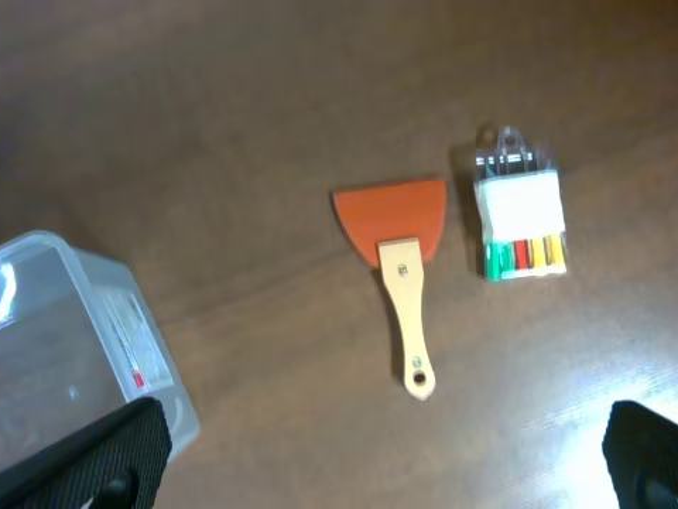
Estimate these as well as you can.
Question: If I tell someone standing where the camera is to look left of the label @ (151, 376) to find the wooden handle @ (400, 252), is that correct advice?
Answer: No.

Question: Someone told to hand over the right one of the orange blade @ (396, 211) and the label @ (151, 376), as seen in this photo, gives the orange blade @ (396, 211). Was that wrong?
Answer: No.

